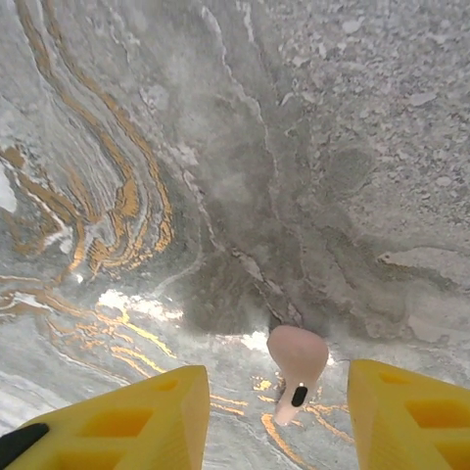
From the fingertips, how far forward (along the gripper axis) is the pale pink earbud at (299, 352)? about 1 centimeter
